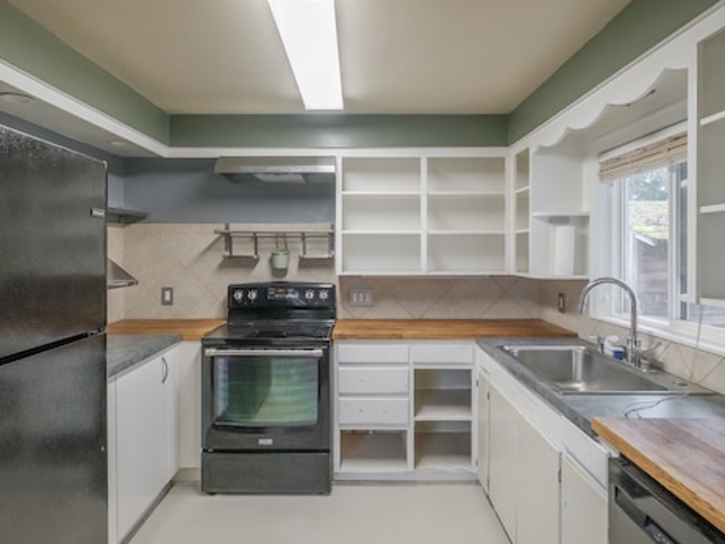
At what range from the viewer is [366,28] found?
69.6 inches

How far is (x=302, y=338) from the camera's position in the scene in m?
2.53

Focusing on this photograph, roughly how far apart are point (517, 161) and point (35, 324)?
2.80 metres

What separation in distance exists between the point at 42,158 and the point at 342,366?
1938 millimetres

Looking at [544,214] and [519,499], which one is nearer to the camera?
[519,499]

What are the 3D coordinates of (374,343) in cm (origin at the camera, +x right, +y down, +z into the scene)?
(8, 44, 262)

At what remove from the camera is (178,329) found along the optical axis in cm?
276

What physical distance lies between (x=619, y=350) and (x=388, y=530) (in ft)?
4.87

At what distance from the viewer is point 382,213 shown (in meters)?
3.16

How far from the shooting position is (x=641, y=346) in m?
1.94

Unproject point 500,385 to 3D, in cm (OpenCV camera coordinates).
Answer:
(71, 57, 216)

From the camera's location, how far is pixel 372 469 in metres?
2.67

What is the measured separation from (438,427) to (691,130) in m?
2.52

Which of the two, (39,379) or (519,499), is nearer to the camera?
(39,379)

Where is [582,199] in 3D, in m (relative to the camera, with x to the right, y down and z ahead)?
(1.33, -0.45, 2.48)

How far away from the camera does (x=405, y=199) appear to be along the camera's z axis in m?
3.14

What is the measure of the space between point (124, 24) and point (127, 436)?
191 cm

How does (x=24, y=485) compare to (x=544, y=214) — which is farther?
(x=544, y=214)

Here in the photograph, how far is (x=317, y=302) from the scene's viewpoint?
3.04 metres

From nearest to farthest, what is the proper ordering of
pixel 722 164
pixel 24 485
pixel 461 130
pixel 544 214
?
pixel 24 485, pixel 722 164, pixel 544 214, pixel 461 130

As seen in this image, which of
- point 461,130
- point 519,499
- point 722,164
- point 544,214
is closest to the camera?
point 722,164

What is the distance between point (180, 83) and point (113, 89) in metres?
0.36

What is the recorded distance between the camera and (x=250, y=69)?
220 centimetres
